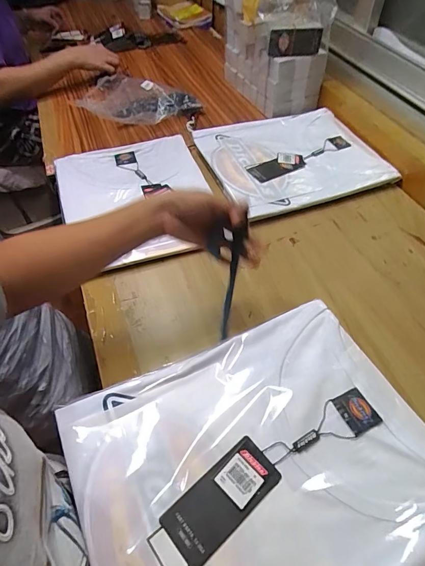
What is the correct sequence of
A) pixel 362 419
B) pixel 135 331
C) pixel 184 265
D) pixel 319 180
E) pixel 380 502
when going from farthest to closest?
1. pixel 319 180
2. pixel 184 265
3. pixel 135 331
4. pixel 362 419
5. pixel 380 502

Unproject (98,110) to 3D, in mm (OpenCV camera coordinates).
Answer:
(-257, -391, 841)

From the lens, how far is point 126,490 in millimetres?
328

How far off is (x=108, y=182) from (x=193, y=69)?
0.522 meters

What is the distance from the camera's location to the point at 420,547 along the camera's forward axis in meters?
0.303

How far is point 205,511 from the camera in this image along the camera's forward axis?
326mm

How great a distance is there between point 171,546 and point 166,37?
1542 mm

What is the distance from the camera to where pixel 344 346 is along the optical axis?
0.421 meters

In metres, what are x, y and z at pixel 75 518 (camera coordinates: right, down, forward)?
(-0.109, 0.188, 0.296)

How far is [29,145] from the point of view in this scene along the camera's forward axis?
1122 millimetres

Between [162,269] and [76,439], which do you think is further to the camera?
[162,269]

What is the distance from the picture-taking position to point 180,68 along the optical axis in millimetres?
1068

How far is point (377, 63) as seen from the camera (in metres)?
0.746

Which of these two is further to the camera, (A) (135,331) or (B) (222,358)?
(A) (135,331)

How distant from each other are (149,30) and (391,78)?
1.068 m

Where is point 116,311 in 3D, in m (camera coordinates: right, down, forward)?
(-0.139, 0.041, 0.539)

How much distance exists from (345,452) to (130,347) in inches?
11.42

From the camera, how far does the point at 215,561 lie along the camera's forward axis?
30.5 centimetres

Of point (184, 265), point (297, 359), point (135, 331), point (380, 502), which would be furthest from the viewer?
point (184, 265)

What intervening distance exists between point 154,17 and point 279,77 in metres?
0.925

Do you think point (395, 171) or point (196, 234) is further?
point (395, 171)

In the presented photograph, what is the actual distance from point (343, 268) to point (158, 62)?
0.931 meters

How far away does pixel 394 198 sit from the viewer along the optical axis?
700 mm
